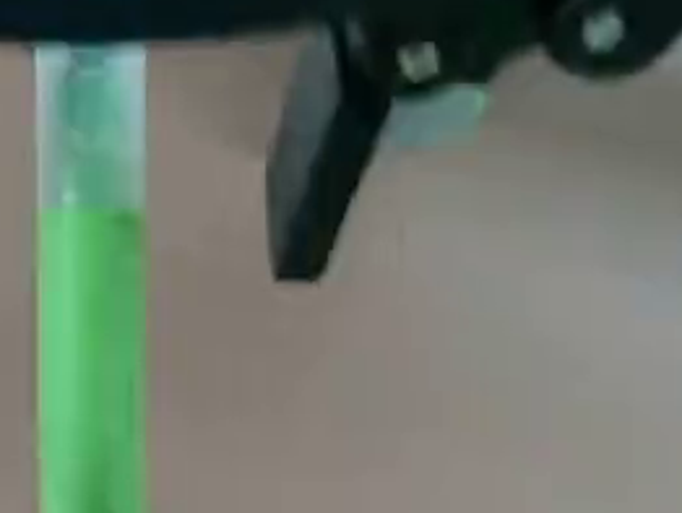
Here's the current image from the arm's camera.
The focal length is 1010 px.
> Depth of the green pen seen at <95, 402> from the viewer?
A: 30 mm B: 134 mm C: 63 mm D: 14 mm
B: 134 mm
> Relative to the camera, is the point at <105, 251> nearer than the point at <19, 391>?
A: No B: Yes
B: Yes
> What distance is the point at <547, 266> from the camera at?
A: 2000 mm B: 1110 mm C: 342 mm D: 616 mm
D: 616 mm
